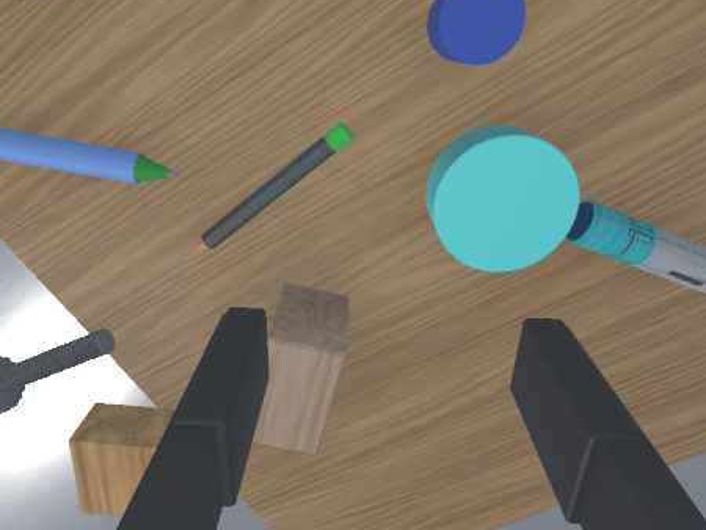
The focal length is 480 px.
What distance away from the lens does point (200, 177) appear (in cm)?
20.2

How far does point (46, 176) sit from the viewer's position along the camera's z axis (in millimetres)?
202

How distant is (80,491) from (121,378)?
0.192 ft

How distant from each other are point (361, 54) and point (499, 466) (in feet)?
0.731

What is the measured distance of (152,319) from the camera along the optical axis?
0.759ft

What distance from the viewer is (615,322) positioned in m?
0.231

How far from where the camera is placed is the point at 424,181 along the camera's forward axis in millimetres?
203

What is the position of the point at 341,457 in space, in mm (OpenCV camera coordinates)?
(-7, 105, 267)

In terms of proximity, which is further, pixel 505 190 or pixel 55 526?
pixel 55 526

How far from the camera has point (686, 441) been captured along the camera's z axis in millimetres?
261

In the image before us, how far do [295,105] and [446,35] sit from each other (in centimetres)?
6.5

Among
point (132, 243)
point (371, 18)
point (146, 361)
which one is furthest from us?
point (146, 361)

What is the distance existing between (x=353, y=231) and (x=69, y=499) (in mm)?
237

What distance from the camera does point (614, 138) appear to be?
0.641 feet

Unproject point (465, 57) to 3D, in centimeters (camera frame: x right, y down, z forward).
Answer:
(3.6, -6.7, 15.7)

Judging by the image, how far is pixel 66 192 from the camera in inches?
8.07

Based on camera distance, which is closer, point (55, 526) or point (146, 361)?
point (146, 361)
